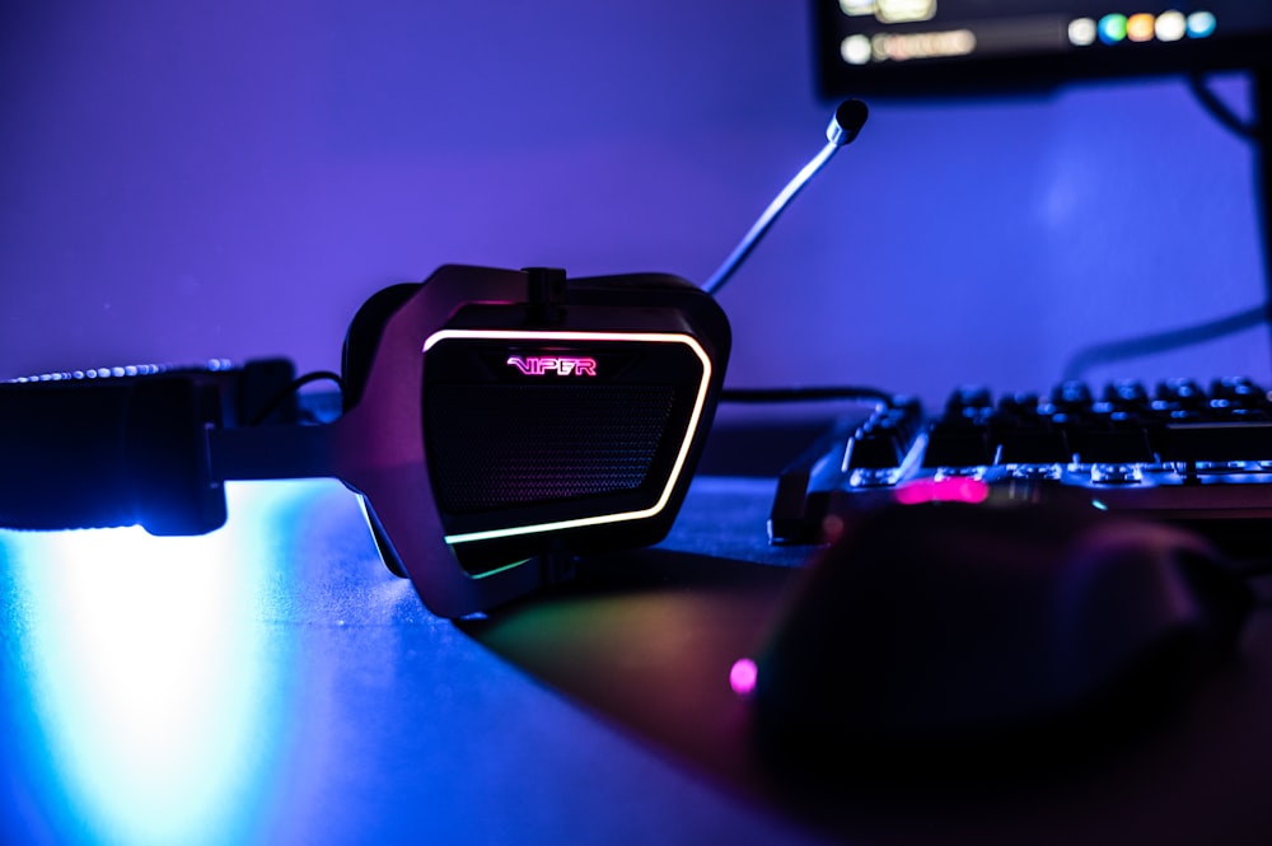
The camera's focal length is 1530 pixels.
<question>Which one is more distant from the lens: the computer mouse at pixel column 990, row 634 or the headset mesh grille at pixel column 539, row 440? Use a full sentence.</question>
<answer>Of the computer mouse at pixel column 990, row 634 and the headset mesh grille at pixel column 539, row 440, the camera is farther from the headset mesh grille.</answer>
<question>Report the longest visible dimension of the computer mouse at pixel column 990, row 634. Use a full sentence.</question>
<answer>The object referred to as the computer mouse at pixel column 990, row 634 is roughly 9.7cm long.</answer>
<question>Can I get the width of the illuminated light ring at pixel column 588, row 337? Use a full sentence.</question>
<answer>To grasp the illuminated light ring at pixel column 588, row 337, the gripper must open about 6.4cm.</answer>
